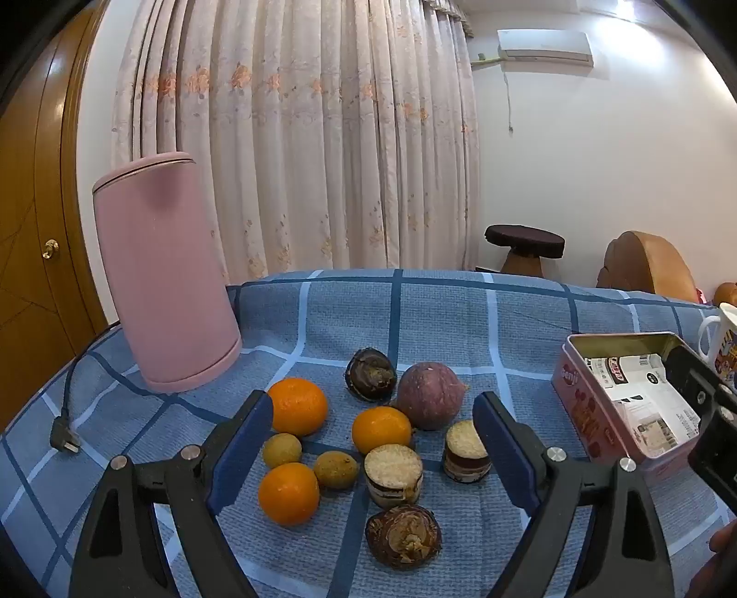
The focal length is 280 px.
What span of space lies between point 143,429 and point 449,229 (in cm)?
212.9

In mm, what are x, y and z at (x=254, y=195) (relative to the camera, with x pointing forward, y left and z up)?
(838, 394, 410)

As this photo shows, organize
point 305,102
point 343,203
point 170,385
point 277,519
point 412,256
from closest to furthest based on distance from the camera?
point 277,519
point 170,385
point 305,102
point 343,203
point 412,256

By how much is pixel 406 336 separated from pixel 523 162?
7.989ft

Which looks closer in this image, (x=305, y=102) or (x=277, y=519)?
(x=277, y=519)

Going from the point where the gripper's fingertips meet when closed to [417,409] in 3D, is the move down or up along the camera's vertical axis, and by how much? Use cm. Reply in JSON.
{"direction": "down", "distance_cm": 2.6}

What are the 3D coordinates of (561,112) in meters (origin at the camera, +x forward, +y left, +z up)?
(1.442, -1.547, 1.664)

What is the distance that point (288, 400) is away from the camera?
185mm

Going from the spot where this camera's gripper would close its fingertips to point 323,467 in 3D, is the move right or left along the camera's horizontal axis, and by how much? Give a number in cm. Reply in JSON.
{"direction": "left", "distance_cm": 2.8}

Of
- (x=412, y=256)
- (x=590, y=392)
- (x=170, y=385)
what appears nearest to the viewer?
(x=590, y=392)

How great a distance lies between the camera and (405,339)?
288 mm

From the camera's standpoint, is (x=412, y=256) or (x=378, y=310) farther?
(x=412, y=256)

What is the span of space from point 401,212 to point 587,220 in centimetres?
166.8

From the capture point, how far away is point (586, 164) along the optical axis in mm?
1532

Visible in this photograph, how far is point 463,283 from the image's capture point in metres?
0.30

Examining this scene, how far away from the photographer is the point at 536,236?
5.717 ft

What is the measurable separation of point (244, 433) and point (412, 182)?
1.67m

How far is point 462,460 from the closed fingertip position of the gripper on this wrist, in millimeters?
74

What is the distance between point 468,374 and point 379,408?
10.6 centimetres

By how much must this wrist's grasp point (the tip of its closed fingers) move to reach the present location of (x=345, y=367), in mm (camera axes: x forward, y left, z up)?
(142, 24, -15)

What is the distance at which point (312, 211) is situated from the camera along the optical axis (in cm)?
108.7

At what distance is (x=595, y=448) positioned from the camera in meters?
0.14

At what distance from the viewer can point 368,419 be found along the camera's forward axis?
0.17 meters

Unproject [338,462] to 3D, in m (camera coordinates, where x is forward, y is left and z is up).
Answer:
(0.154, 0.019, -0.087)

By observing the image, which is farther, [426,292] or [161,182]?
[426,292]

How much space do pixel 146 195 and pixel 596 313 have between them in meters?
0.47

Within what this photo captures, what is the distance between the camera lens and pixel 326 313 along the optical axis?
0.31 m
